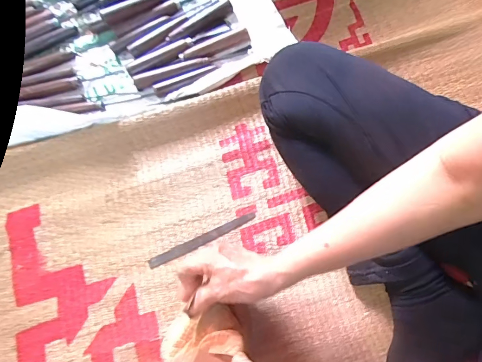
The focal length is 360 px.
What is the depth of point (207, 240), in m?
0.51
